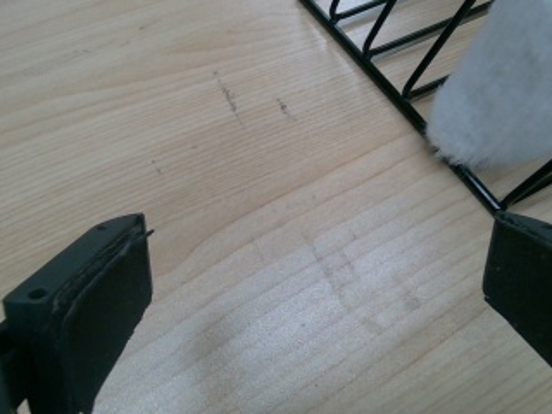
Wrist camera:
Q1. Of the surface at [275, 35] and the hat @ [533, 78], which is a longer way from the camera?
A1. the surface at [275, 35]

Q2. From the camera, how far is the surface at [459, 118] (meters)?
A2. about 0.139 m

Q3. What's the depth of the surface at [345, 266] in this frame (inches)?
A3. about 5.5 in

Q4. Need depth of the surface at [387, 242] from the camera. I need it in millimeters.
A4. about 143 mm

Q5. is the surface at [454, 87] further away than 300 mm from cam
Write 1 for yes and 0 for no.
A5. 0

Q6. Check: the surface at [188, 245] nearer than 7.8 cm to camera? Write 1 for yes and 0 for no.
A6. 0

